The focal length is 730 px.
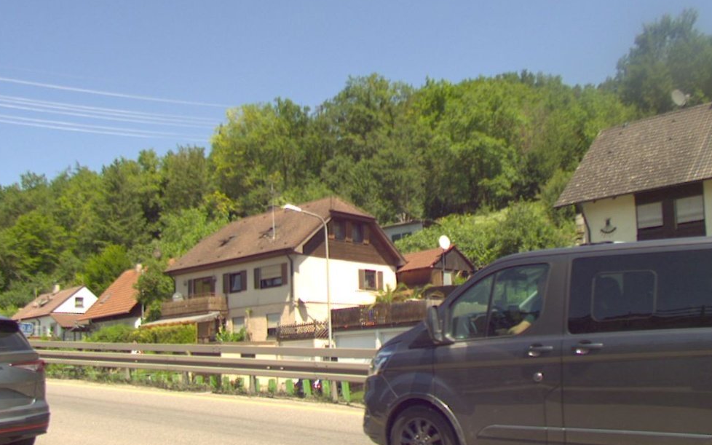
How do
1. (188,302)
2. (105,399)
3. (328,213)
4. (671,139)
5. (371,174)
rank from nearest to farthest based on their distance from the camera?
(105,399), (671,139), (328,213), (188,302), (371,174)

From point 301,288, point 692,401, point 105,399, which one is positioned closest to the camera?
point 692,401

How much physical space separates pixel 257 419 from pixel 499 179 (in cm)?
6888

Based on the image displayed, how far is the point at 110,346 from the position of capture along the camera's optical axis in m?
5.94

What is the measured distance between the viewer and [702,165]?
33.0m

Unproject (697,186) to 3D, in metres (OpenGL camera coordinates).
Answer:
(14.98, 1.45, -33.02)

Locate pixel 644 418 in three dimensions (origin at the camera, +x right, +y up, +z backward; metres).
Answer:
(1.97, -1.31, -4.95)

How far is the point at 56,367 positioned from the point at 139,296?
160 ft

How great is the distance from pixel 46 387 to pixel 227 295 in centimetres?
3959

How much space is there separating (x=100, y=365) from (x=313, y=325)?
31.6 meters

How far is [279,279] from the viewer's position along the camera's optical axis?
4141 centimetres

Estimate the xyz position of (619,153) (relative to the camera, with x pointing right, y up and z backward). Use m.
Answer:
(13.34, 3.33, -38.21)

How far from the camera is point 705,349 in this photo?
4823 millimetres

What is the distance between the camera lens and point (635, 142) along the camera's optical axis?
126 ft

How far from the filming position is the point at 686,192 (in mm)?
33266

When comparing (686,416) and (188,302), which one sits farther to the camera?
(188,302)

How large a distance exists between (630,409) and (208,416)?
6861 millimetres

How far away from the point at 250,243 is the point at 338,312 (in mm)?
11669

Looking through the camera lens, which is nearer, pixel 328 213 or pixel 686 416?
pixel 686 416

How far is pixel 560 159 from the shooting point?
7950cm

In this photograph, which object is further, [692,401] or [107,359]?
[107,359]

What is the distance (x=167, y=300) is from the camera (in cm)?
5158

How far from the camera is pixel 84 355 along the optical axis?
5.51 m
